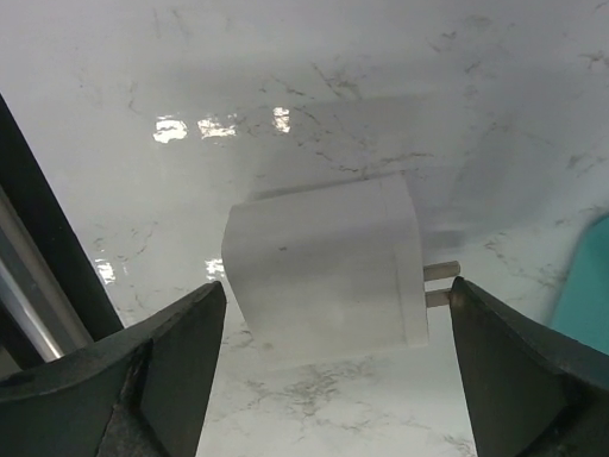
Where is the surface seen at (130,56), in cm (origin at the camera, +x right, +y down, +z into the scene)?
(-4.9, -4.9, 13.6)

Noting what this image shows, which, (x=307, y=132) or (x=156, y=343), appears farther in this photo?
(x=307, y=132)

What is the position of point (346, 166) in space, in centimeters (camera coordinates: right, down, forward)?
(1.4, -2.0, 14.9)

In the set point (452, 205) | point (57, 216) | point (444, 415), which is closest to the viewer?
point (452, 205)

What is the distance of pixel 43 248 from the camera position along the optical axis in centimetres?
18.6

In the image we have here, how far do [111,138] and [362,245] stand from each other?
0.09 m

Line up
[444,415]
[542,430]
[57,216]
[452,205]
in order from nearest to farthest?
1. [542,430]
2. [452,205]
3. [57,216]
4. [444,415]

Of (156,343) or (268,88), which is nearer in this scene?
(156,343)

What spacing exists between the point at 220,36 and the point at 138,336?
82mm

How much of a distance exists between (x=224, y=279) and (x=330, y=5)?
0.348ft

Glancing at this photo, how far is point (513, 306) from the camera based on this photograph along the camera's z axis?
0.584 ft

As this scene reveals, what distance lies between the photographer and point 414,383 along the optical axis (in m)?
0.21

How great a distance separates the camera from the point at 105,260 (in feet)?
0.60

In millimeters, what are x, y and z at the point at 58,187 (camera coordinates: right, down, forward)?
(-84, -14, 165)

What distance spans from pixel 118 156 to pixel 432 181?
0.10 m

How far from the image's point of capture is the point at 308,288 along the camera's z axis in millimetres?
136

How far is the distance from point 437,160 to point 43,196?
0.448 ft

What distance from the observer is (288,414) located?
9.21 inches

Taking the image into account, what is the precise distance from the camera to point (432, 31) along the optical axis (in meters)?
0.12

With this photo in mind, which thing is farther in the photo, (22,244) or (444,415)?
(444,415)

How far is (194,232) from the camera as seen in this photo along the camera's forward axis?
0.17 metres

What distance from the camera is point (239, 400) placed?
9.03 inches

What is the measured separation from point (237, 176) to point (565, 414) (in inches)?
4.58
